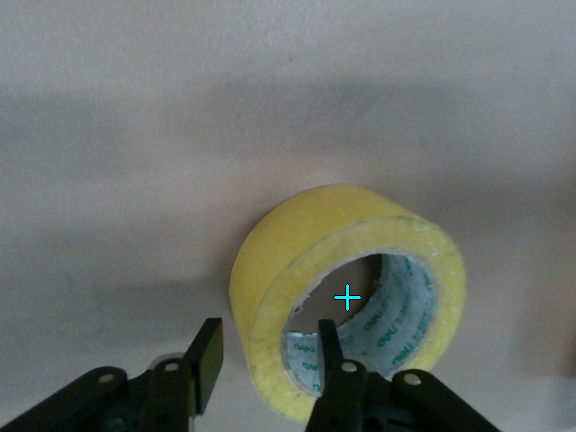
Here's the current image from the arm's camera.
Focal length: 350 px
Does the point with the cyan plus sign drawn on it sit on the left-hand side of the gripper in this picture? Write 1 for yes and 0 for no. 0
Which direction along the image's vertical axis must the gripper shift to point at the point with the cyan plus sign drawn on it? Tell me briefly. Up, in the camera frame.
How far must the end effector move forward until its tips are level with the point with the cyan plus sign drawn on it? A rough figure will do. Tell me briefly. About 4 cm.
